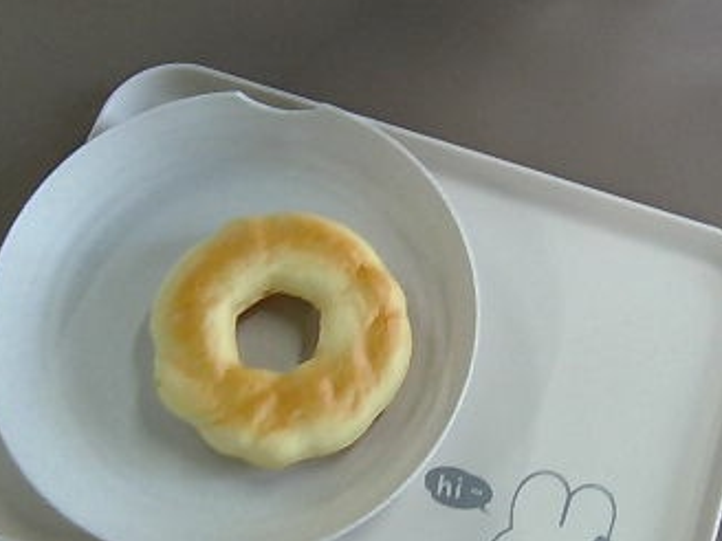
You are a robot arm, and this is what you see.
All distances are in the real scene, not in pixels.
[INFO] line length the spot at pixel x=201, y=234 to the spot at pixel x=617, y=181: 186 mm.
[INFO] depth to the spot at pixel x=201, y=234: 452 mm.
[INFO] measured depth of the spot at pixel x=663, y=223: 440 mm.
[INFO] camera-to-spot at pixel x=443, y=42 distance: 486 mm.
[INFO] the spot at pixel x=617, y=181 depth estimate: 455 mm.
